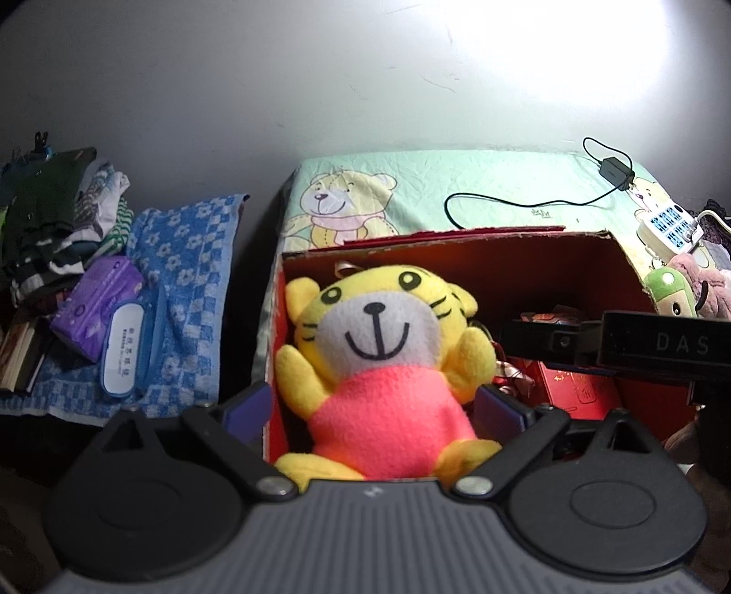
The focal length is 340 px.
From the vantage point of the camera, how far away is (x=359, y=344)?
0.198m

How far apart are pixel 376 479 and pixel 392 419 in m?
0.034

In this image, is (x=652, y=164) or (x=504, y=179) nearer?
(x=504, y=179)

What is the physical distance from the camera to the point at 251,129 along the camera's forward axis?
1.744 ft

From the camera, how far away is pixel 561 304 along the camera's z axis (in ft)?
1.059

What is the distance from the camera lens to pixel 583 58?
42.0 cm

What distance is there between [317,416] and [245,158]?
56.6 cm

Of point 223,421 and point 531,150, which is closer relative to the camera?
point 223,421

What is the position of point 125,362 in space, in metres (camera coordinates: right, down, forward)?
(-0.330, 0.077, 0.353)

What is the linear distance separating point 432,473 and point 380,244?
0.166m

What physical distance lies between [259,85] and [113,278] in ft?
1.276

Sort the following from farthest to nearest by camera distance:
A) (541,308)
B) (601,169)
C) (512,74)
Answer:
1. (601,169)
2. (512,74)
3. (541,308)

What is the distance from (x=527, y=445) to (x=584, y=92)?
707 millimetres

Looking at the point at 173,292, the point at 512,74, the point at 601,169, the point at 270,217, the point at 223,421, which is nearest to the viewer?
the point at 223,421

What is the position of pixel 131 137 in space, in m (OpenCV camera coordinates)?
(-0.488, -0.330, 0.485)

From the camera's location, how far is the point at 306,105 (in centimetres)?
51.0

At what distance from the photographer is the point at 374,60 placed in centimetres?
45.3

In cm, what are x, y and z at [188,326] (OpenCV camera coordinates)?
(-23.9, 2.8, 38.5)

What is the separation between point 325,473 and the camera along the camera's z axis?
0.483 feet

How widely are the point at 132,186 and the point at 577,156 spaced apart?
3.172 ft

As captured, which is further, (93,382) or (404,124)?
(404,124)

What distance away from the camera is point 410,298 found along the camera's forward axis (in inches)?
8.55

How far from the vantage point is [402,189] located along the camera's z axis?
0.512 m
